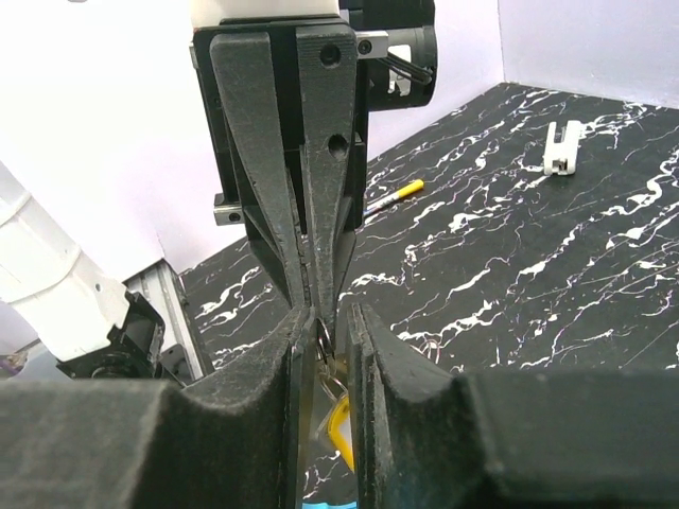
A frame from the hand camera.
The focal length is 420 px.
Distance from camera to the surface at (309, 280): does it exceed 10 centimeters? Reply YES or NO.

YES

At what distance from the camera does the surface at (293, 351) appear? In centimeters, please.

9.8 centimeters

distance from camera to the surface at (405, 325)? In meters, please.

0.440 meters

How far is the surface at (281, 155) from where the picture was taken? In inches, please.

6.2 inches

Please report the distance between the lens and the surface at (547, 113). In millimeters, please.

665 millimeters

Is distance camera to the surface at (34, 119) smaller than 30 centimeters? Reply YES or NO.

NO

